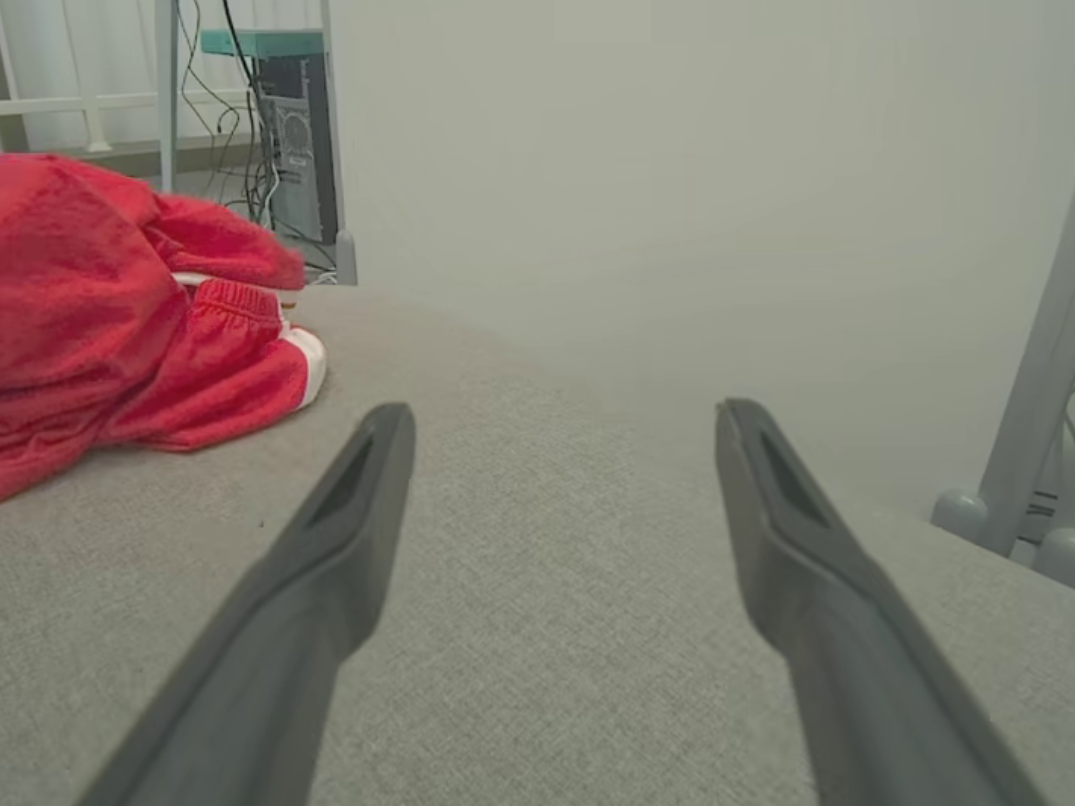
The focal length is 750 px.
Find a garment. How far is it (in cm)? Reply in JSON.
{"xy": [52, 355], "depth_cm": 30.5}
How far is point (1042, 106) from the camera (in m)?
0.47
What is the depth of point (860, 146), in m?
0.56
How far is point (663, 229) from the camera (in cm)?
70.5
